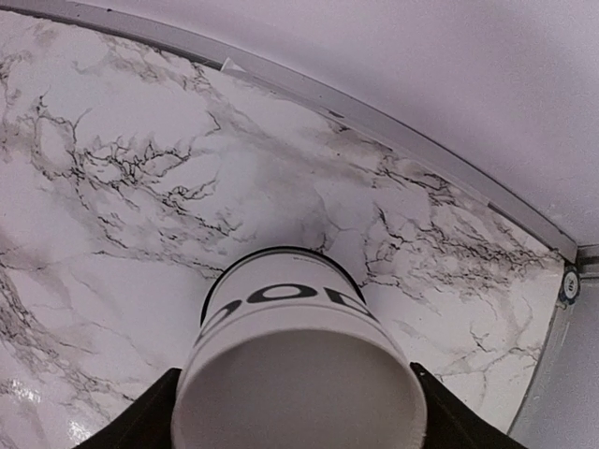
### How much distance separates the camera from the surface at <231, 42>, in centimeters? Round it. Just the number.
21

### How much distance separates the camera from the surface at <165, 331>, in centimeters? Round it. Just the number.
18

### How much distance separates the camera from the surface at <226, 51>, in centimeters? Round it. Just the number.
21

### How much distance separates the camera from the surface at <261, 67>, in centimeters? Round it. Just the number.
21

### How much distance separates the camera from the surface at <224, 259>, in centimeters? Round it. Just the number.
19

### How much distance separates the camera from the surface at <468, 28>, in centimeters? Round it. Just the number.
12

